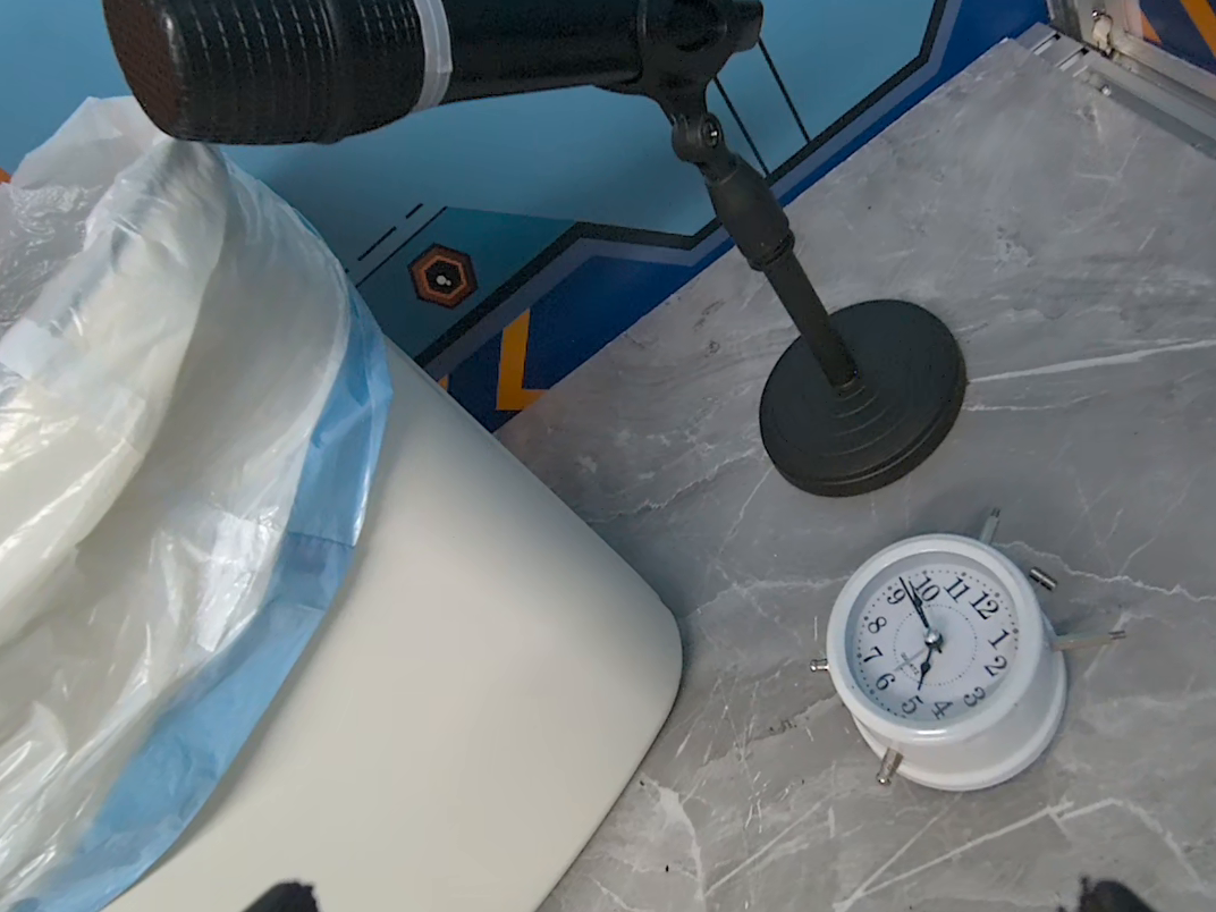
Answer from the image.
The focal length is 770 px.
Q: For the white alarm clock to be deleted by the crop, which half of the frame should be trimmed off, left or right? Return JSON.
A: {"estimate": "right"}
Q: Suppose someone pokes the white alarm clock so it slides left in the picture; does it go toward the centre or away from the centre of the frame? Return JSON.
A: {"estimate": "toward the centre"}
